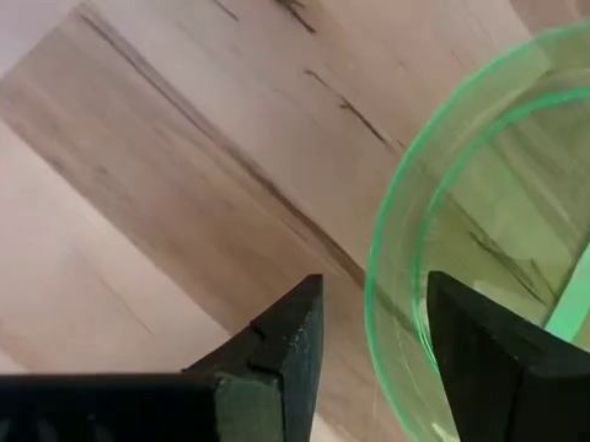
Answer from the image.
[request] Please tell me the depth of pixel 114,68 as seen from the camera.
[reply] Maybe 11.6 centimetres.
[request] Judging by depth only, is pixel 450,285 nearer to the viewer than pixel 406,160?
[reply] yes
[request] What distance is pixel 28,307 from the camera at?
[reply] Around 12.6 centimetres.
[request] Need depth of pixel 300,46 from the camera.
[reply] The camera is 11.4 centimetres from pixel 300,46.
[request] So how far away from us is pixel 540,140 in this picture?
[reply] It's about 11.5 centimetres away.
